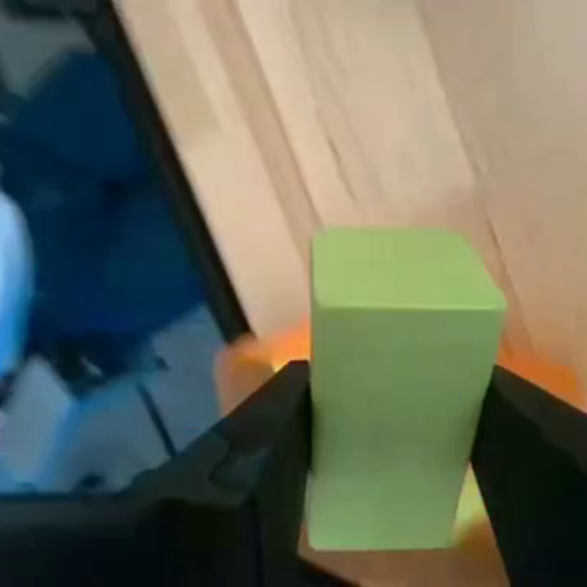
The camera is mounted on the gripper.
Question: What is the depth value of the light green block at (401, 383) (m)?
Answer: 0.086 m

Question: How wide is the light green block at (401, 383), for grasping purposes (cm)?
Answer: 2.9 cm

